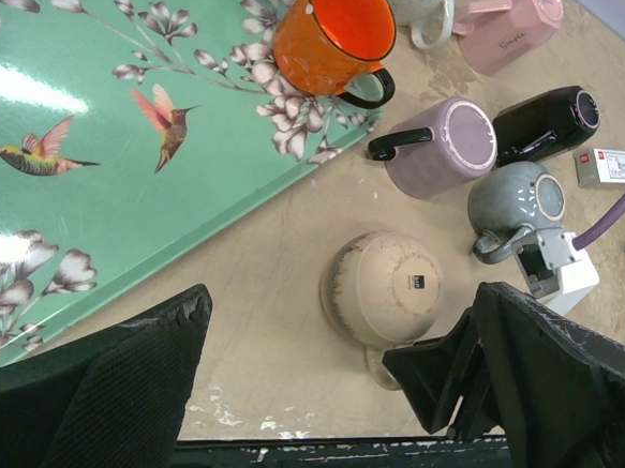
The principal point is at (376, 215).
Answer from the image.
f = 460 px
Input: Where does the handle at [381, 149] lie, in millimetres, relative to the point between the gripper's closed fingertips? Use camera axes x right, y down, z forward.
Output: (12, -89, 297)
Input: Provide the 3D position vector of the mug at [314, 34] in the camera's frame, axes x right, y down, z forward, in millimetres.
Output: (-50, -145, 369)
